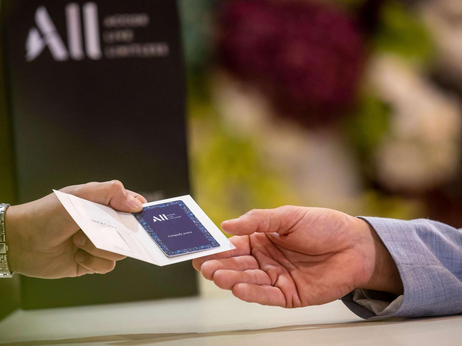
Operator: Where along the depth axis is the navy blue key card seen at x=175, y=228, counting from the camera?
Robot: 73.0 cm.
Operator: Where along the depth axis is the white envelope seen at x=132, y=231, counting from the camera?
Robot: 71.5 cm.
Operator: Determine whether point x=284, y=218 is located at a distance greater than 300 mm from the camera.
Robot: Yep.
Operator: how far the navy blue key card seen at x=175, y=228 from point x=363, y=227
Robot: 19.5 cm.
